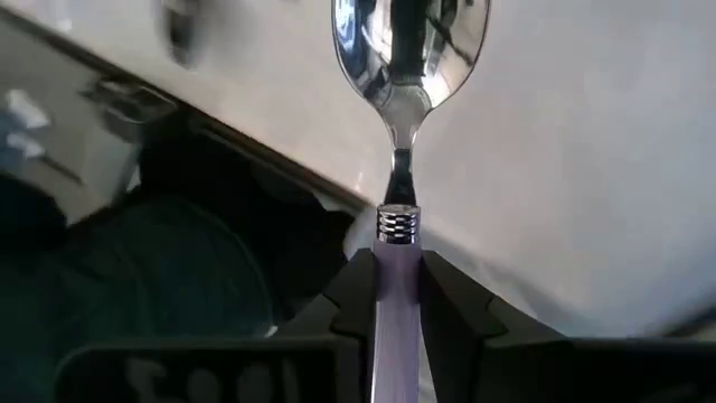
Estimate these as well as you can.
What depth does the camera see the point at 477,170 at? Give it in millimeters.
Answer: 238 millimeters, roughly.
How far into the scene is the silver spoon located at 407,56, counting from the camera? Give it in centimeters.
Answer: Estimated at 8.6 centimeters.
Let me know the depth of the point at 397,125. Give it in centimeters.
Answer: Depth: 9.4 centimeters.
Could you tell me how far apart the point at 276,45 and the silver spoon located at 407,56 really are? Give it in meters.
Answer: 0.195 meters
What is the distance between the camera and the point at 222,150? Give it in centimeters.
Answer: Close to 33.7 centimeters.
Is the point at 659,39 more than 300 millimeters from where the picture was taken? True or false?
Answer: false
